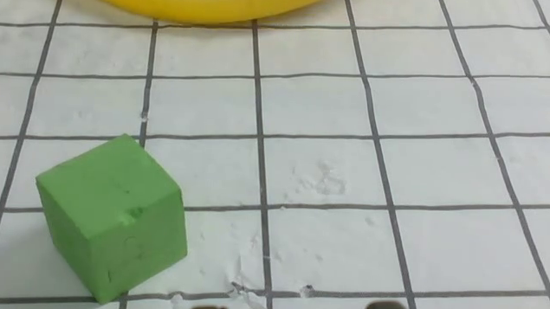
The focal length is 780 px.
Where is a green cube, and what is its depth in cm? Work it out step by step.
Position in the image: (110, 194)
Endpoints: (80, 155), (152, 275)
Size in the image = sqrt((152 - 80)**2 + (275 - 155)**2) = 140 px
True size ~ 4.7 cm
Distance from the camera = focal length * true size / size in the image = 780 * 4.7 / 140 = 26.2 cm
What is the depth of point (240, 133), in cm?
32.3
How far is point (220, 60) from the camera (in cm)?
36.1
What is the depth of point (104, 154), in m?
0.258
